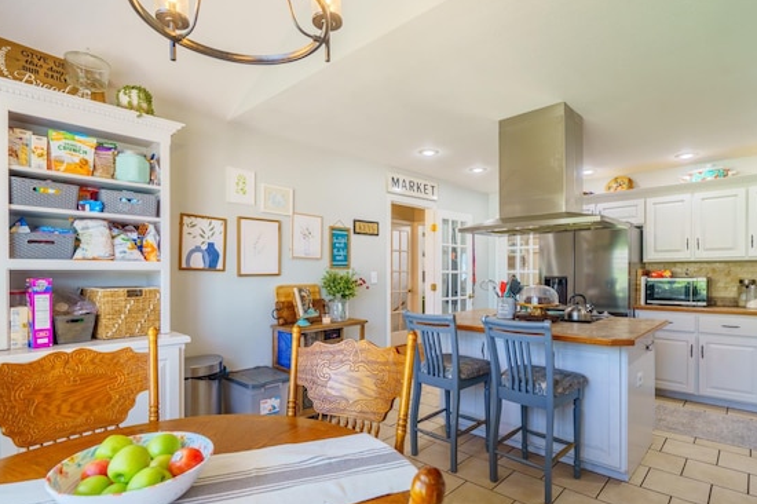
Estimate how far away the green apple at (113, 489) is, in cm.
77.7
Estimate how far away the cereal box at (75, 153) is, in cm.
219.5
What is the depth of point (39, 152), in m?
2.107
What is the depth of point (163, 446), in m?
0.904
